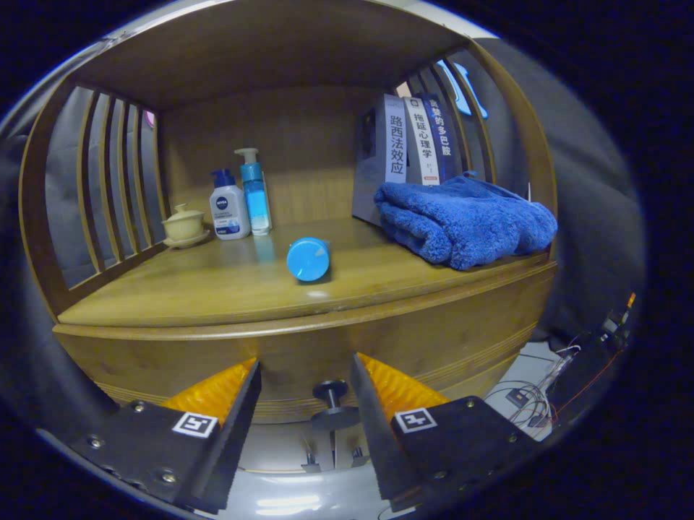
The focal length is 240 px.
I need to know if the countertop @ (x=214, y=285) is closer than 0.29 metres to the camera. Reply YES or NO.
YES
I need to know if the drawer @ (x=301, y=354) is closer than 0.06 metres to the camera. Reply YES or NO.
NO
I need to know if the lid @ (x=181, y=212) is closer than 0.5 metres to the camera. Reply YES or NO.
YES
I need to know if the spot at (x=118, y=287) is closer than 0.1 metres to the camera. Reply YES or NO.
NO
I need to know if the spot at (x=267, y=377) is closer than 0.07 metres to the camera. Reply YES or NO.
NO
I need to know if the spot at (x=471, y=281) is closer than 0.4 metres to the camera. Reply YES or NO.
YES
So how far away from us is the spot at (x=111, y=297) in this picture?
The camera is 0.142 metres from the spot at (x=111, y=297).
What's the depth to the spot at (x=232, y=264)?
Looks like 0.229 metres.
